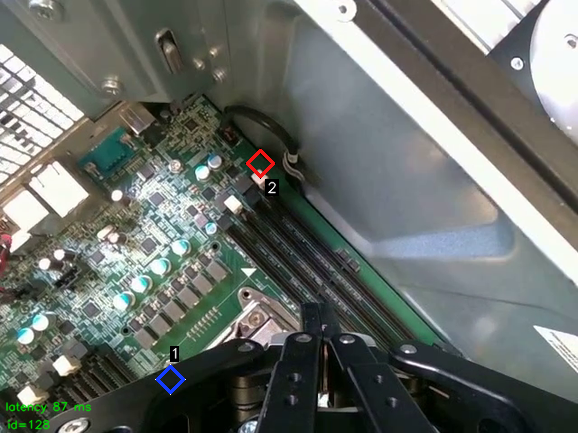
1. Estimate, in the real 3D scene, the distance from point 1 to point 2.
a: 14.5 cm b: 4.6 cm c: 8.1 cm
a
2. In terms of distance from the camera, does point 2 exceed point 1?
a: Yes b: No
a
